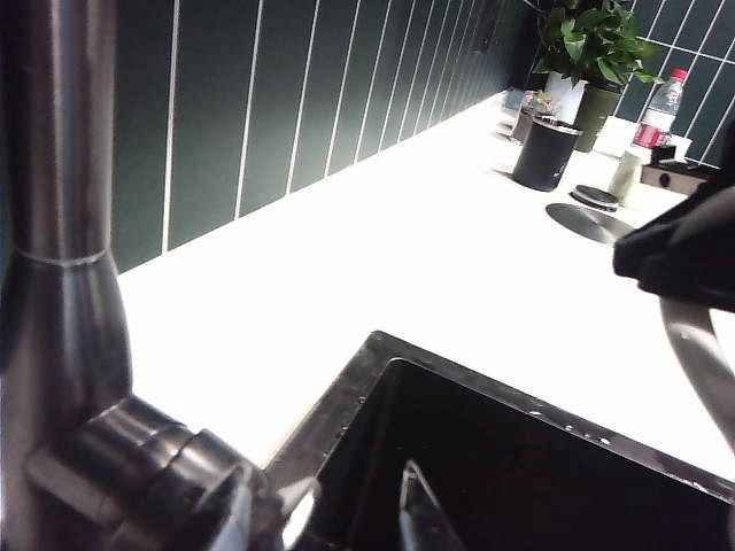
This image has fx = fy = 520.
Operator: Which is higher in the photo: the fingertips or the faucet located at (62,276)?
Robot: the faucet located at (62,276)
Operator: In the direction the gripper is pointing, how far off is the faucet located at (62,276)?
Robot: 6.1 cm
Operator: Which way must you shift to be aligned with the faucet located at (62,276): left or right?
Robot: left
